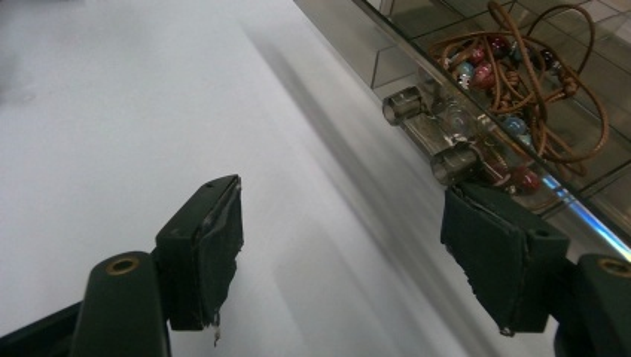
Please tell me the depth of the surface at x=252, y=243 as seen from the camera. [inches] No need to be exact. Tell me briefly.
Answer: The depth of the surface at x=252, y=243 is 5 inches.
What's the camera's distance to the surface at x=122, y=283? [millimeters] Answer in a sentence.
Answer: Seen from the camera, the surface at x=122, y=283 lies at a depth of 60 millimeters.
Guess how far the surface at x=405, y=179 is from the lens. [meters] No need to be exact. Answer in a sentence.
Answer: From the viewpoint of this photo, the surface at x=405, y=179 is 0.15 meters away.
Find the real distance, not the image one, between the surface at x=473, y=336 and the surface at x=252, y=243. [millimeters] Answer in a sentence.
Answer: The vector from the surface at x=473, y=336 to the surface at x=252, y=243 has a length of 87 millimeters.
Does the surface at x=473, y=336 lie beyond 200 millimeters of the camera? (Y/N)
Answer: N
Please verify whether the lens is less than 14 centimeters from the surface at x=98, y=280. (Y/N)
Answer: Y
